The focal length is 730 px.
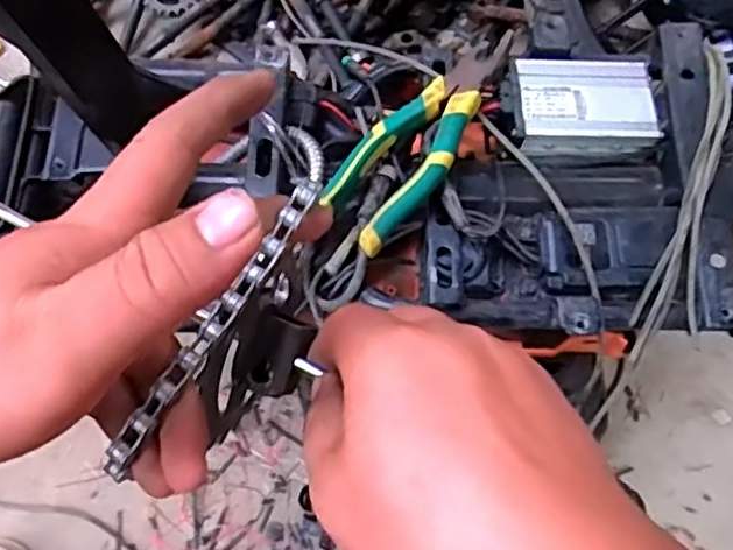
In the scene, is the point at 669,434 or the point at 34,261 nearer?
the point at 34,261

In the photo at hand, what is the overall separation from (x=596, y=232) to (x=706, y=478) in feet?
1.252

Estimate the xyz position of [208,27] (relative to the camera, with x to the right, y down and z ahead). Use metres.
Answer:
(-0.198, -0.310, 0.912)

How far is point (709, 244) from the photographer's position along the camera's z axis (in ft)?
1.571

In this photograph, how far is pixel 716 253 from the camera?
477 millimetres

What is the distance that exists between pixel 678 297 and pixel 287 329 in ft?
1.004

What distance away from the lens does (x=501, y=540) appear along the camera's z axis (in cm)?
18.9

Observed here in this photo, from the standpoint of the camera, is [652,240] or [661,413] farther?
[661,413]

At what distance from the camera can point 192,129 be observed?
0.231 meters

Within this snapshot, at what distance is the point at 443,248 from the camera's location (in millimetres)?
491

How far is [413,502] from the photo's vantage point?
0.652 feet

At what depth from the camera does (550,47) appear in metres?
0.546

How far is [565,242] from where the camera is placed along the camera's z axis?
49.6cm

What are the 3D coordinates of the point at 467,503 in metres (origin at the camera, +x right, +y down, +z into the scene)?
(0.027, 0.060, 0.194)

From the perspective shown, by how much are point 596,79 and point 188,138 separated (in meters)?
0.396

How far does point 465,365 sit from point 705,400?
0.635 m

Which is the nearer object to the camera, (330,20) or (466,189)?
(466,189)

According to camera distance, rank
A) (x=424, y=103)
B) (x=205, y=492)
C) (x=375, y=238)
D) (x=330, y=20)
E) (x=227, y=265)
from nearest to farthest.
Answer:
(x=227, y=265), (x=375, y=238), (x=424, y=103), (x=205, y=492), (x=330, y=20)

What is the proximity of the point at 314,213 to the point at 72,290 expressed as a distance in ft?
0.393

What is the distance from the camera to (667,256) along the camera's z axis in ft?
1.583

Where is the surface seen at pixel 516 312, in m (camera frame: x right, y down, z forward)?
(0.099, 0.025, 0.483)

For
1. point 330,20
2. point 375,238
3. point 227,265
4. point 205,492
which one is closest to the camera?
point 227,265

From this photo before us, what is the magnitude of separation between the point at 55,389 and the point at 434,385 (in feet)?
0.335
